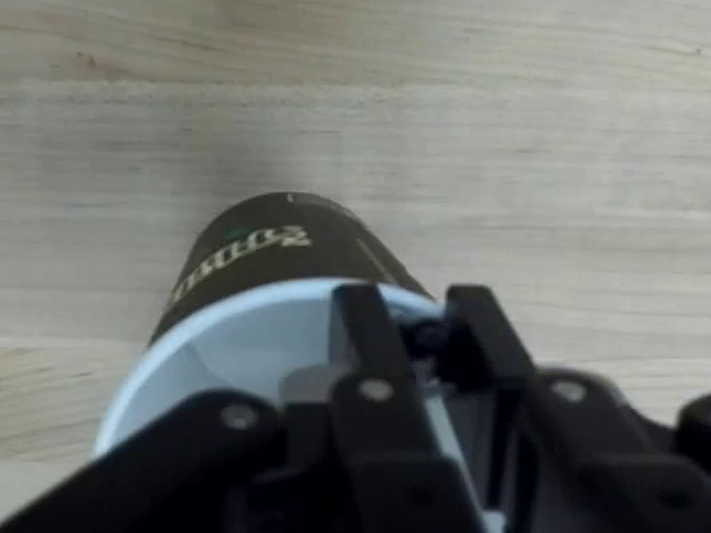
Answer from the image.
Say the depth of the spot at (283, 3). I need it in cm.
25.4 cm
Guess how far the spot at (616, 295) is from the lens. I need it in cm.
29.9 cm
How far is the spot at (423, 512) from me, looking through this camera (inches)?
3.8 in
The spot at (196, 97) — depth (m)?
0.263 m
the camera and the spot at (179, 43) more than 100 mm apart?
yes
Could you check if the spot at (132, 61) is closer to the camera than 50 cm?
yes
